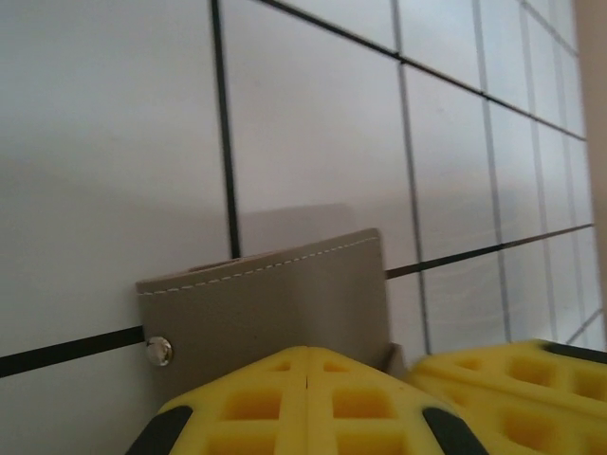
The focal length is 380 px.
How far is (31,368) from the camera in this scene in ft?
0.249

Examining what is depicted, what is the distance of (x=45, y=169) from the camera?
80mm

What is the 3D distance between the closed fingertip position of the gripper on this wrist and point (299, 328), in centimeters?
1.0

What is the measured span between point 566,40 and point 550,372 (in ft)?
1.526

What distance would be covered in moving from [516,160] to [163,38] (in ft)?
0.866

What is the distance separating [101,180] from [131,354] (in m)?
0.042

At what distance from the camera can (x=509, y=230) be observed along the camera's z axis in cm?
25.8

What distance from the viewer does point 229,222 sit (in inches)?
4.31

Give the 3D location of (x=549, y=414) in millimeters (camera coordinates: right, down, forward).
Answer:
(52, 39, 77)

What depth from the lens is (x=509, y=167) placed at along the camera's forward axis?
0.266 meters

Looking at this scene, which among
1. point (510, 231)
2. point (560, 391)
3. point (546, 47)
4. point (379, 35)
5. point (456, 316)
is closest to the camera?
point (560, 391)

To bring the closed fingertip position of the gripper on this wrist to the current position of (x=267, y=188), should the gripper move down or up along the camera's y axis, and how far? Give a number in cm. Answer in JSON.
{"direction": "up", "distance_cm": 4.7}

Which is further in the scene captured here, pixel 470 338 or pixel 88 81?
pixel 470 338

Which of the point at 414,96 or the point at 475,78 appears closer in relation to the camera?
the point at 414,96

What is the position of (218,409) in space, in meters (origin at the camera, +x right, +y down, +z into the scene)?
(-0.014, 0.031, 0.065)

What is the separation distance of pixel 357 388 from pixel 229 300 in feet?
0.117

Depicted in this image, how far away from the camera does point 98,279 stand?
0.280 ft

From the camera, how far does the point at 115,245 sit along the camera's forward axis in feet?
0.290

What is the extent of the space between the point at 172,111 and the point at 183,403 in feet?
0.238

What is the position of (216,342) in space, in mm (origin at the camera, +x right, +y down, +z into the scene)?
(-20, 27, 88)

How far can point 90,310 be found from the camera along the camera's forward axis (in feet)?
0.275

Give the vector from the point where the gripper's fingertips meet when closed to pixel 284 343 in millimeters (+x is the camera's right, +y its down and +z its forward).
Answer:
(-6, -5, 3)

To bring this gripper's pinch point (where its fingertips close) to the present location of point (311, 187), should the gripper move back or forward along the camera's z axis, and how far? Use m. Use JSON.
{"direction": "forward", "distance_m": 0.039}

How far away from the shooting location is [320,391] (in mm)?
69

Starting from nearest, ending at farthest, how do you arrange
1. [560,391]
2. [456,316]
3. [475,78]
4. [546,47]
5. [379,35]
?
1. [560,391]
2. [379,35]
3. [456,316]
4. [475,78]
5. [546,47]

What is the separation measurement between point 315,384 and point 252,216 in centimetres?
5.8

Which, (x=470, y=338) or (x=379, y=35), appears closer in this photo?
(x=379, y=35)
